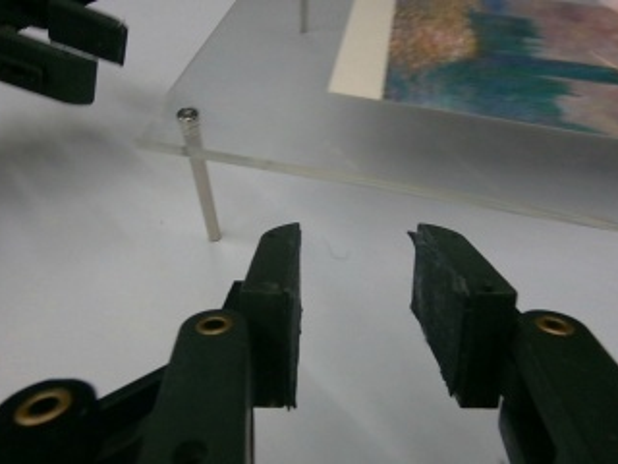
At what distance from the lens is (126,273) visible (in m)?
0.199

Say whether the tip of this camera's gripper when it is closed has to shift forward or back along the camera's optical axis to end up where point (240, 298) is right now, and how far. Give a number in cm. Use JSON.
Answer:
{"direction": "back", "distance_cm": 3.9}

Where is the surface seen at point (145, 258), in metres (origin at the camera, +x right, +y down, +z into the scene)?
(-0.078, 0.013, 0.203)

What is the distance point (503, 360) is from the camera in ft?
0.239

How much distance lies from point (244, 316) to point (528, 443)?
0.162ft

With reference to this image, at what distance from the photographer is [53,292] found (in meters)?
0.197

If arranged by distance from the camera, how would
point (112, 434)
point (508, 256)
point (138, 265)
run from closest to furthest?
point (112, 434), point (508, 256), point (138, 265)

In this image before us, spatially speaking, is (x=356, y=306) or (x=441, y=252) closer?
(x=441, y=252)

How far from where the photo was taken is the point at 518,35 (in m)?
0.197

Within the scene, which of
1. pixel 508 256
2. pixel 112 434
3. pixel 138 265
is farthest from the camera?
pixel 138 265

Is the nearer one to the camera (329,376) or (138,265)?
(329,376)

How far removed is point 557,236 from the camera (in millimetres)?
179

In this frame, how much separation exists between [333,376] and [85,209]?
16.7cm

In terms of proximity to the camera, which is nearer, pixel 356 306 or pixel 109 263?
pixel 356 306

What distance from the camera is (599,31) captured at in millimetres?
200

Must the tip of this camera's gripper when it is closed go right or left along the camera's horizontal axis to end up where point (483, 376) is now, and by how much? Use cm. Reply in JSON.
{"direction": "right", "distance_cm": 1.9}

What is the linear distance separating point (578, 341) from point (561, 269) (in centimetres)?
12.1

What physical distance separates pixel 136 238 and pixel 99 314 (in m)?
0.043

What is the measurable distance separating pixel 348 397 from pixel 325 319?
32 mm

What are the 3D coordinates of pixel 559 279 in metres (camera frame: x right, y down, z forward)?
(0.101, 0.019, 0.165)

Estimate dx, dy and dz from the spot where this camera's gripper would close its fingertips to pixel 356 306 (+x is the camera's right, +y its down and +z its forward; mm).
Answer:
(7, 24, 59)

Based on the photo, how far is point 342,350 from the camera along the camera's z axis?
15.9cm

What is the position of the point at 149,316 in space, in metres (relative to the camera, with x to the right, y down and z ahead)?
(-0.068, 0.036, 0.182)

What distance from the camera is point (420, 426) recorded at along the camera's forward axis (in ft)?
0.450

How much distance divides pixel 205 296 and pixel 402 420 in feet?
0.311

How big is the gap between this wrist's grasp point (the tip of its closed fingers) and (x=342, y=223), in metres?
0.090

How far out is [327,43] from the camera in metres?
0.197
